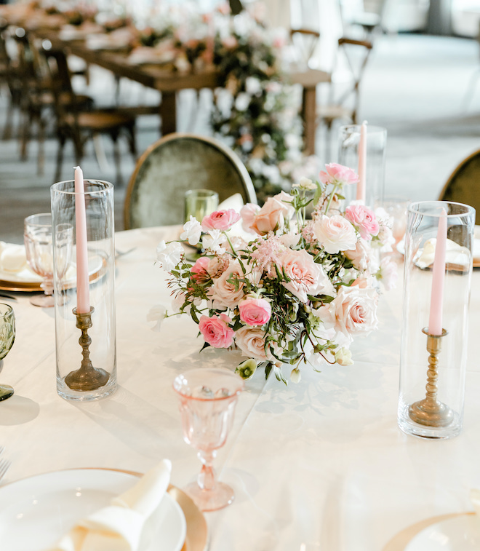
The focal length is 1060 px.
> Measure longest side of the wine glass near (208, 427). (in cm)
16.0 cm.
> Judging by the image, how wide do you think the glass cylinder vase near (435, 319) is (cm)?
7.9 cm.
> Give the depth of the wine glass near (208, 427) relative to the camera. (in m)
1.166 m.
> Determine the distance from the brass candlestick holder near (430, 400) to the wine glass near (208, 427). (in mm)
325 mm.
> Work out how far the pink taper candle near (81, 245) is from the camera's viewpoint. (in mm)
1371 mm.
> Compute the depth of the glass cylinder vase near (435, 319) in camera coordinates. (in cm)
130.0 cm.
